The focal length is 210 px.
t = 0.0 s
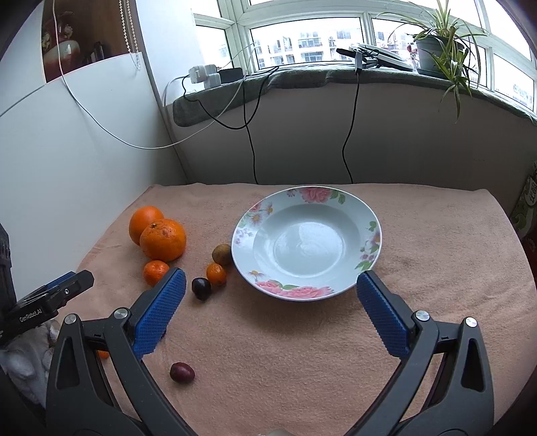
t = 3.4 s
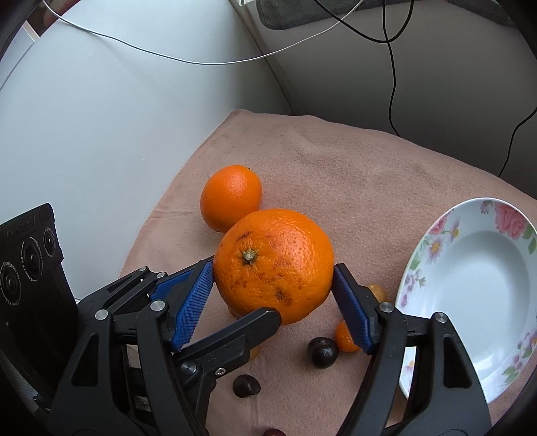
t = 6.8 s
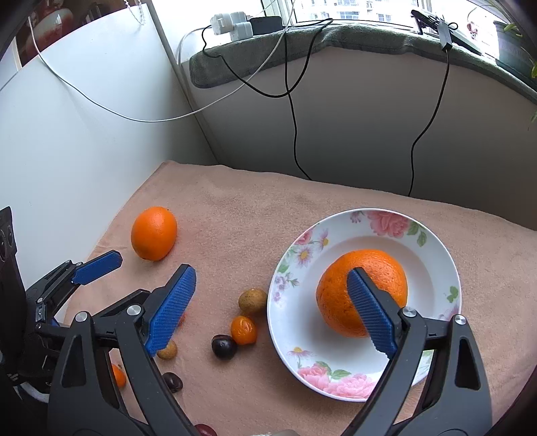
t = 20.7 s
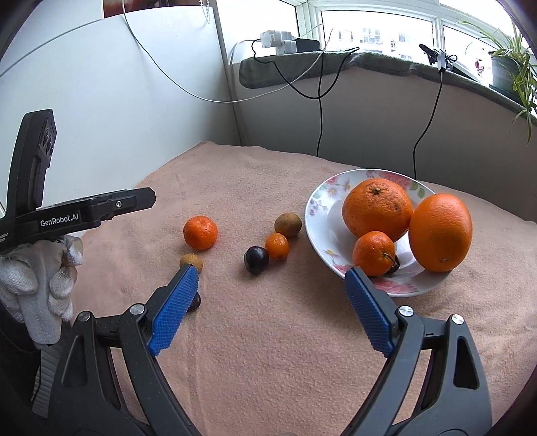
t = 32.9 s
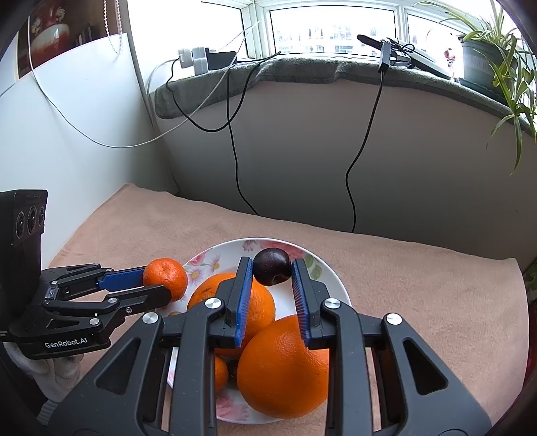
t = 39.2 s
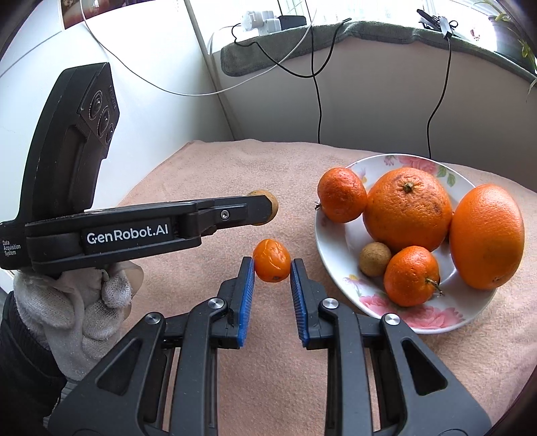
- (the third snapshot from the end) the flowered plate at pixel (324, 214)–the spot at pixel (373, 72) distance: 0.331 meters
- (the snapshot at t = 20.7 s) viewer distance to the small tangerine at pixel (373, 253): 0.143 meters
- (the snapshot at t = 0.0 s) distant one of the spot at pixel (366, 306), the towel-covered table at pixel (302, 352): the towel-covered table at pixel (302, 352)
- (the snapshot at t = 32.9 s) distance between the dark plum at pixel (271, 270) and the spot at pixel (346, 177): 0.247 meters
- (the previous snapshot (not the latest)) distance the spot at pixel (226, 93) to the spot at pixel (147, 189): 0.260 meters
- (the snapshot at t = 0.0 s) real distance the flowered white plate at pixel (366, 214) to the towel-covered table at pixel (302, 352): 0.177 meters
